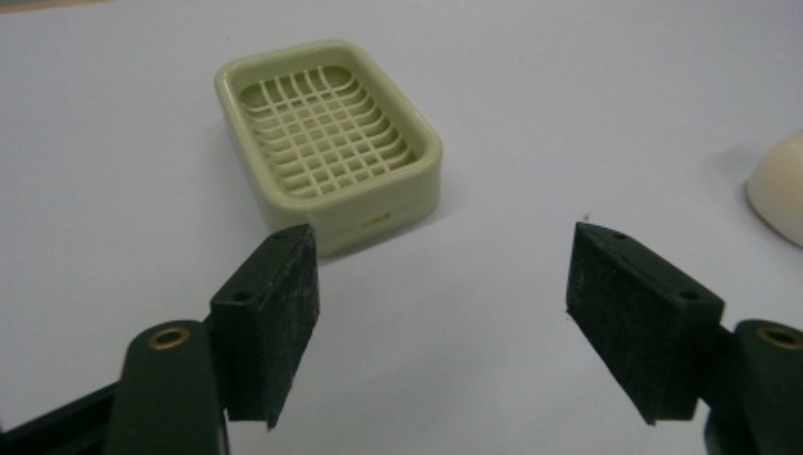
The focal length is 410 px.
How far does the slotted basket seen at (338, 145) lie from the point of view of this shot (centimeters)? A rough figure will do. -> 22
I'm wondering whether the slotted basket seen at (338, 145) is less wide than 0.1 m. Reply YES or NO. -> YES
